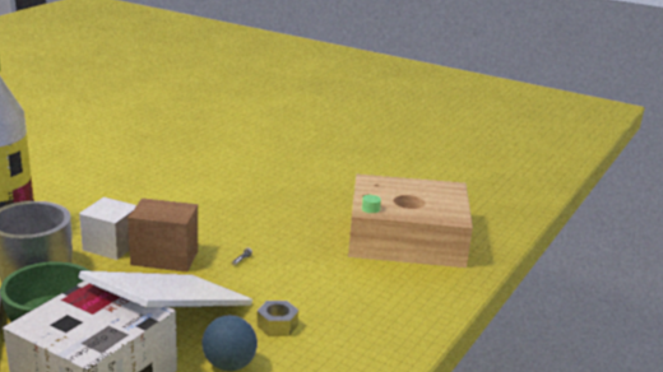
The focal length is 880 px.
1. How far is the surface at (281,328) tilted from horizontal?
90°
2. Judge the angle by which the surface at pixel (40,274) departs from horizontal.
83°
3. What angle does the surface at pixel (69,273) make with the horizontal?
82°
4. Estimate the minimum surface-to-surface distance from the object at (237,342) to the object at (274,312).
25 millimetres
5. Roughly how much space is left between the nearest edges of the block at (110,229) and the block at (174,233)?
5 millimetres
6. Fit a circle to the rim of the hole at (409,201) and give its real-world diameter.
27 millimetres
